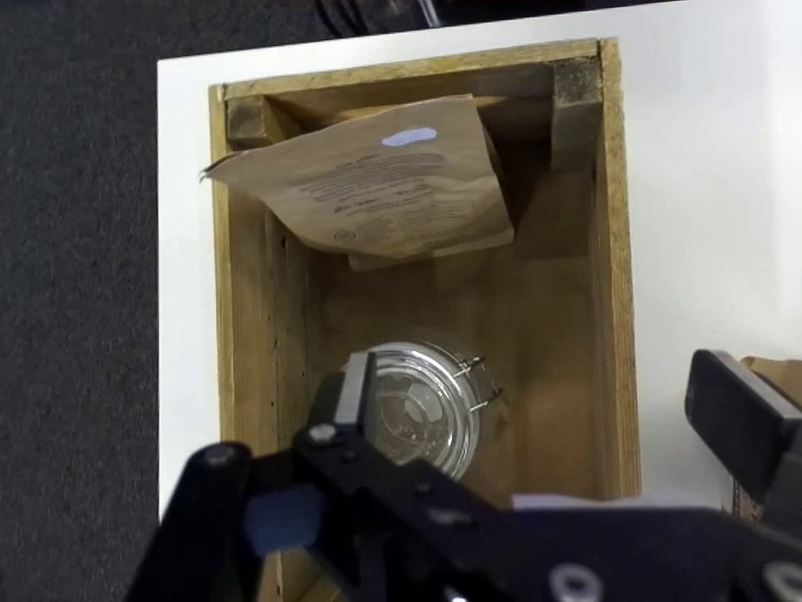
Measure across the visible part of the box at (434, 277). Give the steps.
Real size ≈ 21.6 cm
Opposite edges: (217, 287), (629, 269)
Size in the image = sqrt((629 - 217)^2 + (287 - 269)^2) = 412 px
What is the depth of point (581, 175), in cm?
40.8
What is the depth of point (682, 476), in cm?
39.6
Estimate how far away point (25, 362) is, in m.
1.416
